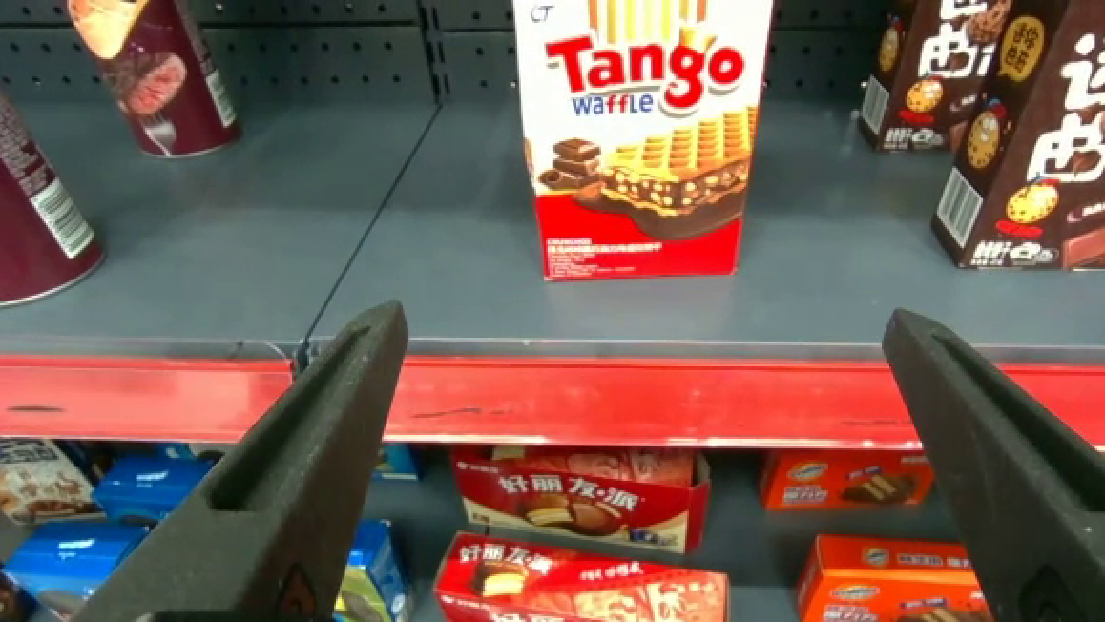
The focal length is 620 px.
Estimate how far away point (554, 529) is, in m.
0.669
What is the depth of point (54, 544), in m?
0.524
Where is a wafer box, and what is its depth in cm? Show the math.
Position in the image: (644, 132)
Endpoints: (525, 141), (754, 141)
Span in pixels = 754 - 525 = 229 px
Physical span: about 11.0 cm
Distance from the camera = focal length * physical span / span in pixels = 620 * 11.0 / 229 = 29.8 cm
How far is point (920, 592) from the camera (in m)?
0.550
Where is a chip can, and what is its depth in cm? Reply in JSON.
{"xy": [37, 191], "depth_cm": 31.0}
